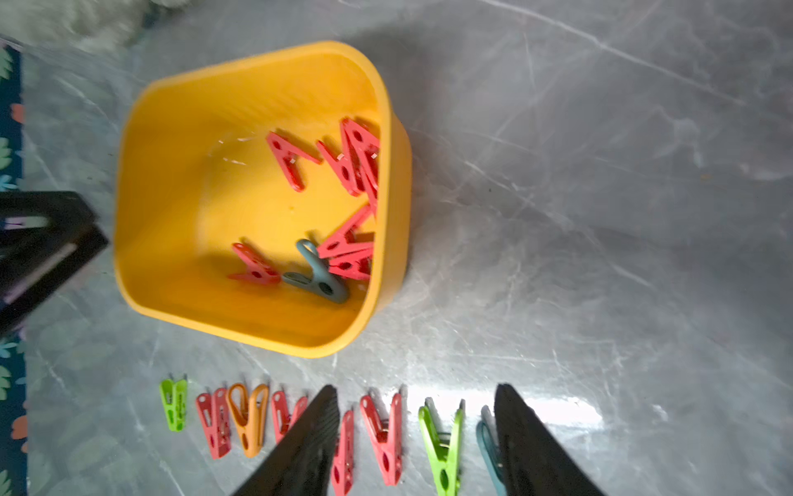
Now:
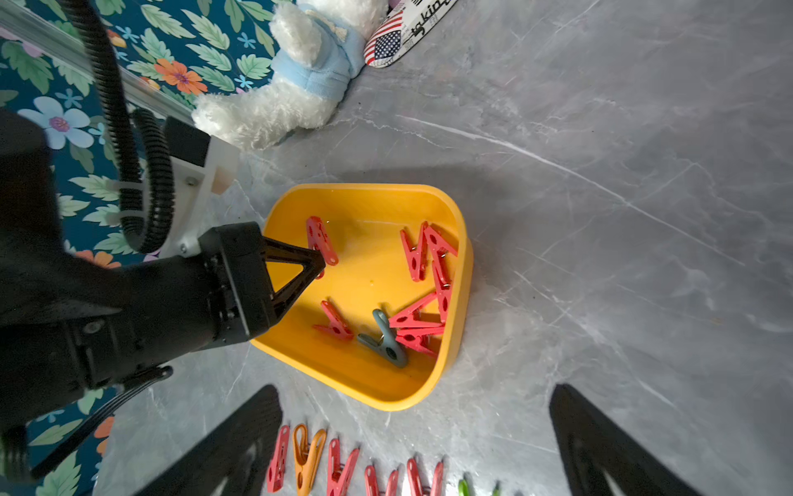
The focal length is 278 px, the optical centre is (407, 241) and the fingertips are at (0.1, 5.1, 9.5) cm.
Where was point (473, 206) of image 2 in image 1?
[406, 82]
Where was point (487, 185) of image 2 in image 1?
[422, 51]
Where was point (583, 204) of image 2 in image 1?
[547, 56]
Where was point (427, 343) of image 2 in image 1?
[367, 267]
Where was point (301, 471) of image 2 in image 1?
[245, 431]
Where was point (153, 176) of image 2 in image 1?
out of view
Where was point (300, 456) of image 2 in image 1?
[241, 416]
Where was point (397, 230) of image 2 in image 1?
[313, 138]
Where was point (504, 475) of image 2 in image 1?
[468, 392]
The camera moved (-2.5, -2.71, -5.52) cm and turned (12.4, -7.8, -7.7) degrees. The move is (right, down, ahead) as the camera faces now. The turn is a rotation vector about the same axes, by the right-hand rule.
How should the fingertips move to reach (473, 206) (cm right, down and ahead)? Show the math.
Same point in image 1: (406, 82)
Lens distortion: small, but non-square pixels can throw off triangulation
Depth by eye ≈ 27.7 cm
Right of the camera ≈ 6.5 cm
Down from the camera ≈ -3.3 cm
Offset = (right, down, depth) − fingertips = (6.5, -3.3, 27.7) − (0.1, 5.1, 9.5) = (6.4, -8.4, 18.2) cm
If I closed now, would that point be between the fingertips? no
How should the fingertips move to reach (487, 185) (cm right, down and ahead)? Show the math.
Same point in image 1: (422, 51)
Lens distortion: small, but non-square pixels can throw off triangulation
Depth by eye ≈ 27.6 cm
Right of the camera ≈ 7.9 cm
Down from the camera ≈ -5.2 cm
Offset = (right, down, depth) − fingertips = (7.9, -5.2, 27.6) − (0.1, 5.1, 9.5) = (7.8, -10.3, 18.1) cm
If I closed now, would that point be between the fingertips? no
